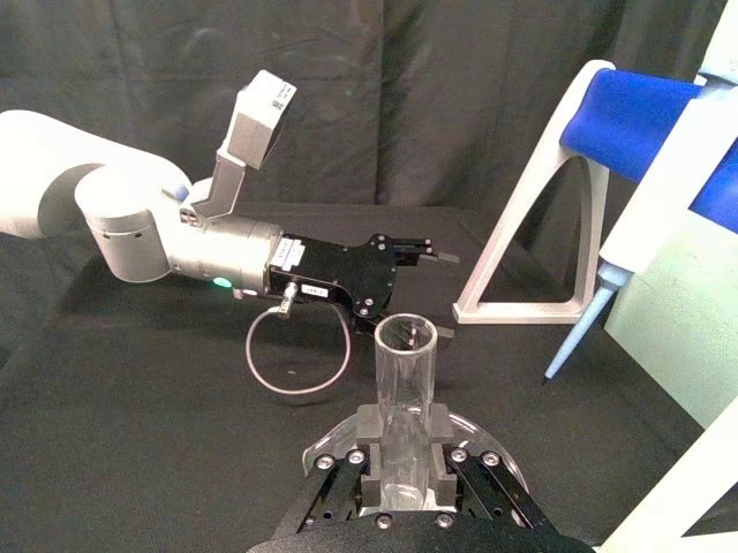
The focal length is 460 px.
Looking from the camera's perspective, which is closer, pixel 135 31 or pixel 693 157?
pixel 693 157

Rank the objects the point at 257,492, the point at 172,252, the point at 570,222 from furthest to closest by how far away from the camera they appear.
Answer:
the point at 570,222 → the point at 172,252 → the point at 257,492

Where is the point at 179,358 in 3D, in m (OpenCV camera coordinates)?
(-0.174, 0.075, 0.417)

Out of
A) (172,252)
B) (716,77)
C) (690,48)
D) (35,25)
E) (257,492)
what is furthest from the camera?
(690,48)

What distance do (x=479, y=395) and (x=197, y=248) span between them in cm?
27.9

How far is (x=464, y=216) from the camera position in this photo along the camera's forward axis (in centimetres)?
79.4

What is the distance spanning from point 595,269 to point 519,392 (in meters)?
0.174

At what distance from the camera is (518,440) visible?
37.9 cm

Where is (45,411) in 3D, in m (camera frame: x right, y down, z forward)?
(-0.253, 0.106, 0.353)

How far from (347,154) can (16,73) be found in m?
0.488

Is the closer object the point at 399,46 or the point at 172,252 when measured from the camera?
the point at 172,252

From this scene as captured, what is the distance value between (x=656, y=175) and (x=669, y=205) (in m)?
0.019

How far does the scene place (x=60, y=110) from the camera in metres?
0.670

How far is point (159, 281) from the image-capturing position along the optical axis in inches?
20.71

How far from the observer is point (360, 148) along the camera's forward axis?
2.456ft

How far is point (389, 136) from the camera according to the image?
75.3 cm

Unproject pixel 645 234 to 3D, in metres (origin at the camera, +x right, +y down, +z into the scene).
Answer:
(0.169, -0.026, 0.275)

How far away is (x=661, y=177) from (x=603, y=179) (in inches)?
7.43

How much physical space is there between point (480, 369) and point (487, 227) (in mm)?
366

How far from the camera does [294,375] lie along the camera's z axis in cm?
41.1

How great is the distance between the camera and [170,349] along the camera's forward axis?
42.7cm

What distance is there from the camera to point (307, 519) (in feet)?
0.395
